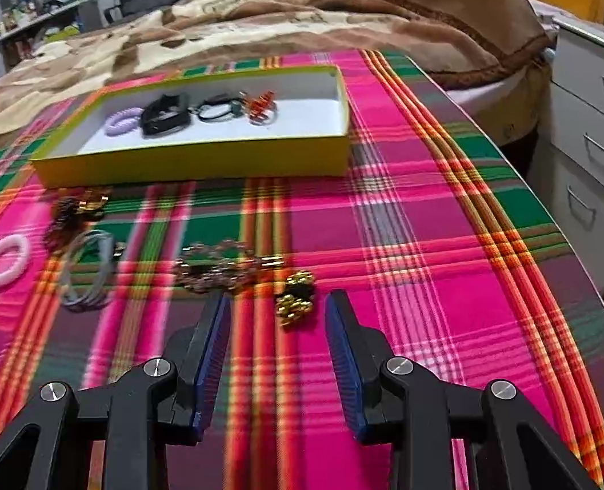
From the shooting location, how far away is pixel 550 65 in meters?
0.60

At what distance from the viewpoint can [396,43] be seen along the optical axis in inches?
25.47

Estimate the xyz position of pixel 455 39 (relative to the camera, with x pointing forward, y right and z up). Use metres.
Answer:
(0.633, 0.355, 0.446)

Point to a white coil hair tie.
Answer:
[4, 262]

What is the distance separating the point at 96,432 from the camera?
6.4 cm

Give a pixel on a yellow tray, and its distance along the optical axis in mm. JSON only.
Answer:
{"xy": [192, 162], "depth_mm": 239}

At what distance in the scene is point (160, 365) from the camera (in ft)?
0.26

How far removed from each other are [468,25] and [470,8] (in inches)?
2.34

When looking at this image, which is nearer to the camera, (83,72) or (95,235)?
(95,235)

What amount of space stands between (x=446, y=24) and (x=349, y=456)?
906 mm

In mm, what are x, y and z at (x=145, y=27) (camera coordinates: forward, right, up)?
(992, -554, 775)

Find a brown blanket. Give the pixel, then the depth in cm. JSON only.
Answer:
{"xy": [277, 12], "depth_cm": 95.9}

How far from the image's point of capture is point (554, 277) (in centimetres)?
16.8

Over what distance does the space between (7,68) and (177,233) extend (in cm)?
272.0

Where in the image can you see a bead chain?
(217,267)

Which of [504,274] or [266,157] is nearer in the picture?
[504,274]

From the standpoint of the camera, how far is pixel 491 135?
70.6 cm

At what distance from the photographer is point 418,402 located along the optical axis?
6.9cm

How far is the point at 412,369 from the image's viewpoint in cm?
8.0

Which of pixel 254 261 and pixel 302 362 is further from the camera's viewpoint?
pixel 254 261

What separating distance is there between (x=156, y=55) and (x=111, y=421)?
0.90 meters
